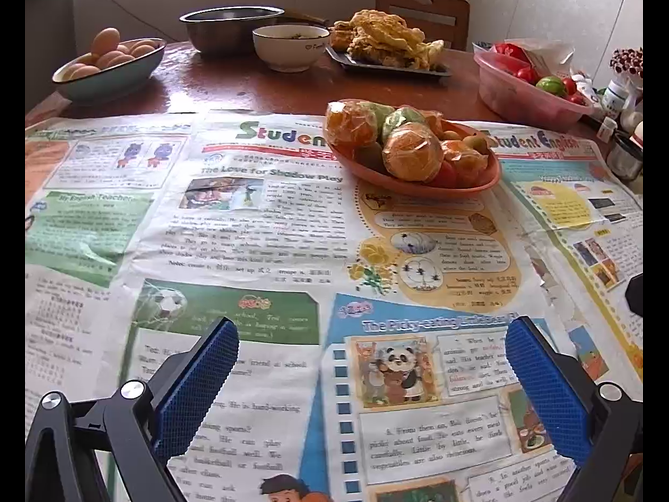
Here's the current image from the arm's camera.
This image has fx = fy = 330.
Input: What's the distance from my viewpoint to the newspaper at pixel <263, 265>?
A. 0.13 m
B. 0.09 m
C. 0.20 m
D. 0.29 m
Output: C
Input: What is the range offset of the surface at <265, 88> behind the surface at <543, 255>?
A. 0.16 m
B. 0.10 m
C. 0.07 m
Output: A
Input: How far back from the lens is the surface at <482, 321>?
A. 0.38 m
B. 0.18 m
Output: B
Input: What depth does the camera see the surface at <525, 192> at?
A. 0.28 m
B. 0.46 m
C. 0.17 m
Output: A
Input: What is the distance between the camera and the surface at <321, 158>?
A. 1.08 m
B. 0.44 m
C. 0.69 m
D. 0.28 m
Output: D
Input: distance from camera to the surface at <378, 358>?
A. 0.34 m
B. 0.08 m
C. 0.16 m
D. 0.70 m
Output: C
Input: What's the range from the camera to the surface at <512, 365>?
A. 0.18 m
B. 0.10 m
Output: B
